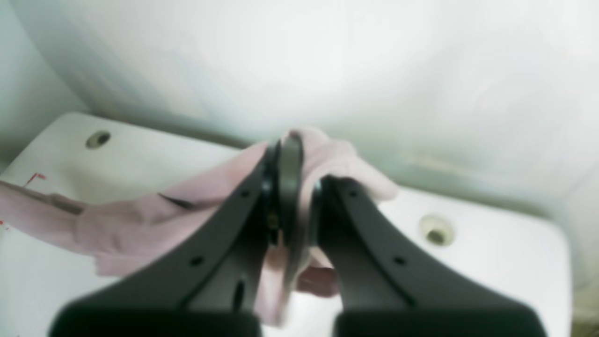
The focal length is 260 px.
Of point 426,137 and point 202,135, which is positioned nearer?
point 426,137

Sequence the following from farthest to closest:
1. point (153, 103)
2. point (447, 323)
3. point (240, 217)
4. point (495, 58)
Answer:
point (153, 103) > point (495, 58) > point (240, 217) > point (447, 323)

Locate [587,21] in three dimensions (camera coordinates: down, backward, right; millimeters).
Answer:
(-167, -281, 325)

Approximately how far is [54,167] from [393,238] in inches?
34.66

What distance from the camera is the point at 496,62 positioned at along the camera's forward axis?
0.35m

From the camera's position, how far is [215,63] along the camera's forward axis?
0.53m

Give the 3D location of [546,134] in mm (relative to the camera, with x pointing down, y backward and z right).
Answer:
(-53, -389, 378)

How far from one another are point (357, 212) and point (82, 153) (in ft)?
2.76

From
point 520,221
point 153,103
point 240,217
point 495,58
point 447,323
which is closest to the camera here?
point 447,323

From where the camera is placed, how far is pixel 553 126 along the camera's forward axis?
1.233ft

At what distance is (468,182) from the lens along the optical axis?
20.10 inches

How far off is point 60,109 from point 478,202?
1156mm

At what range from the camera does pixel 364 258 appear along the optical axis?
0.218ft

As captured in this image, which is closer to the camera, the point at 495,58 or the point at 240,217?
the point at 240,217

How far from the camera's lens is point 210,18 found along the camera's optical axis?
45.3 centimetres

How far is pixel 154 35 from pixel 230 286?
619 mm

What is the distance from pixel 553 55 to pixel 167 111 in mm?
788

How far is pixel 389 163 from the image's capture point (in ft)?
1.80

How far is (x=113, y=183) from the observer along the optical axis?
0.61 m

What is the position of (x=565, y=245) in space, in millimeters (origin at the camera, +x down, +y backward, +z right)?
(135, -444, 468)

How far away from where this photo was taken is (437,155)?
19.37 inches

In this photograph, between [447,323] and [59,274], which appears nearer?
[447,323]

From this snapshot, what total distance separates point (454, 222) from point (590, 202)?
22.5 centimetres
